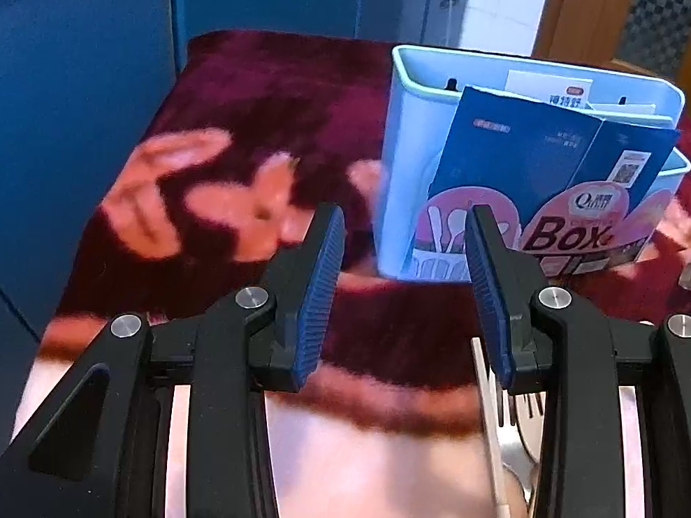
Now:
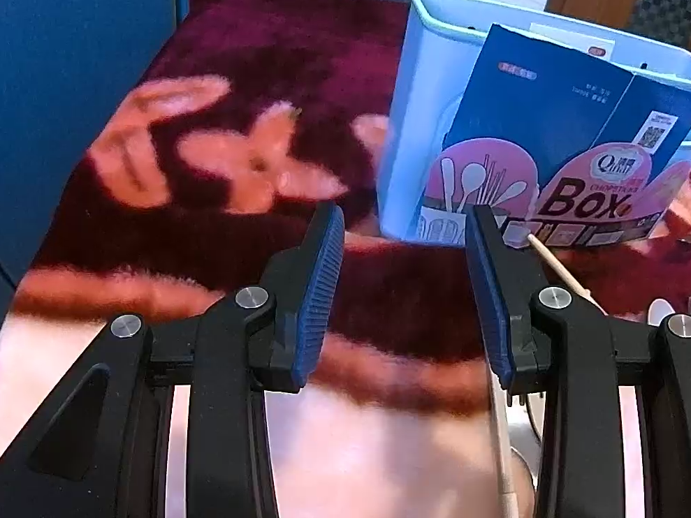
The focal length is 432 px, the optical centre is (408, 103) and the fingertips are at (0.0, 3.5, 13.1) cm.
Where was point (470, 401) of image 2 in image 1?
[464, 423]
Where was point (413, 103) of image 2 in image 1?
[399, 157]
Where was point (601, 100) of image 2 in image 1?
[573, 145]
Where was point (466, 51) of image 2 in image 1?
[444, 110]
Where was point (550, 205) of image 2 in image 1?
[533, 241]
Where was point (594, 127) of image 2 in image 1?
[569, 169]
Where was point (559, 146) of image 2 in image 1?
[537, 189]
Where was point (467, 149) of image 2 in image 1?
[451, 196]
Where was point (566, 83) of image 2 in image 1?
[538, 133]
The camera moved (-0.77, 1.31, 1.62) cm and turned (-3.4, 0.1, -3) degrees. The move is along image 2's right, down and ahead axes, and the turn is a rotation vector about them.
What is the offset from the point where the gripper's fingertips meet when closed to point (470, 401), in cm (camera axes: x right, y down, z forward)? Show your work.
Match in image 1: (464, 423)
Lens distortion: too large to triangulate
Depth by eye ≈ 14.1 cm
Right of the camera ≈ 2.5 cm
Down from the camera ≈ 11.9 cm
From the fingertips = (right, down, depth) - fingertips = (2.5, 11.9, 14.1) - (0.0, 3.5, 13.1) = (2.5, 8.4, 1.0) cm
Is that point where the fingertips would close? no
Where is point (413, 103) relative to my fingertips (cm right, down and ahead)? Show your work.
Match in image 1: (399, 157)
Lens distortion: small
Corrected for the turn = (399, 157) rotated by (3.4, -0.1, 3) degrees = (396, 131)
Parallax in y = 131 - 103 = 28 px
Pixels from centre = 131 - 103 = 28 px
Depth = (focal length * move down - pixels from centre * move ahead) / parallax = (432 * 1.31 - 28 * 1.62) / 28 = (565.92 - 45.36) / 28 = 520.56 / 28 = 18.6 cm
Right of the camera = (x - centre x) * depth / focal length = (413 - 408) * 18.6 / 432 = 0.2 cm
Down from the camera = (y - centre y) * depth / focal length = (103 - 103) * 18.6 / 432 = 0.0 cm
From the fingertips = (right, down, depth) - fingertips = (0.2, 0.0, 18.6) - (0.0, 3.5, 13.1) = (0.2, -3.5, 5.5) cm
Is that point where the fingertips would close? no
